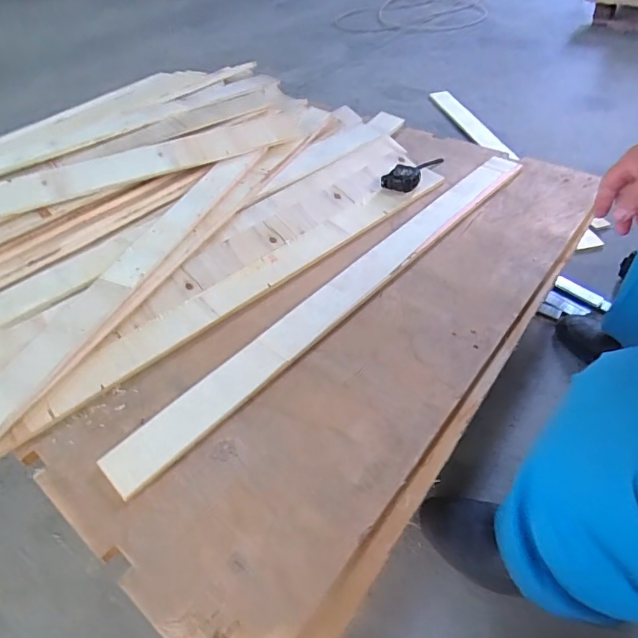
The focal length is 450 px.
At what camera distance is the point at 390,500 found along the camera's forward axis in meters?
0.54

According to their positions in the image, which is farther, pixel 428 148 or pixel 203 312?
pixel 428 148

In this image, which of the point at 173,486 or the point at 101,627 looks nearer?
the point at 173,486

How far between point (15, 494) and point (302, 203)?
0.75m

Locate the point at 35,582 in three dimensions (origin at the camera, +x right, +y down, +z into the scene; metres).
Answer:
(-0.423, 0.394, 0.673)

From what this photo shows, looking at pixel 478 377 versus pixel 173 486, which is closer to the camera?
pixel 173 486

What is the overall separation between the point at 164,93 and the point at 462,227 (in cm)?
73.7

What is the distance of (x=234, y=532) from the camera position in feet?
1.70

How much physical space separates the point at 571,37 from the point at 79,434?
2692 millimetres

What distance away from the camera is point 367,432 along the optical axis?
598 millimetres

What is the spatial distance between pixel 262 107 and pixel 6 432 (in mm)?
812

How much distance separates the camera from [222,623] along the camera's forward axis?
464 millimetres

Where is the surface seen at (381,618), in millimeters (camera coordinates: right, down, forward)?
(86, 411, 617)

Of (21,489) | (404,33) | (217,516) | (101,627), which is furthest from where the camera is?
(404,33)

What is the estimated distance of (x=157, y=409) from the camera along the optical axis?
0.64 meters

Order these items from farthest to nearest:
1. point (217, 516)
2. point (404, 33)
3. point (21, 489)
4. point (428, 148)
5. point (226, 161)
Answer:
point (404, 33), point (428, 148), point (226, 161), point (21, 489), point (217, 516)

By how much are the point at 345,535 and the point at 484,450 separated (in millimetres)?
357

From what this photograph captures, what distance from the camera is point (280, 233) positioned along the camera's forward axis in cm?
86.4

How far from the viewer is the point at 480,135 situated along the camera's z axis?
147.3cm

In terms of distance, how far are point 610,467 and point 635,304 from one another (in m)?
0.59

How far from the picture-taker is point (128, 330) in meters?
0.72

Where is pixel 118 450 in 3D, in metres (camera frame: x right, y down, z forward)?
(-0.258, 0.170, 0.580)

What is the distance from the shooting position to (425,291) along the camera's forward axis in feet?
2.54
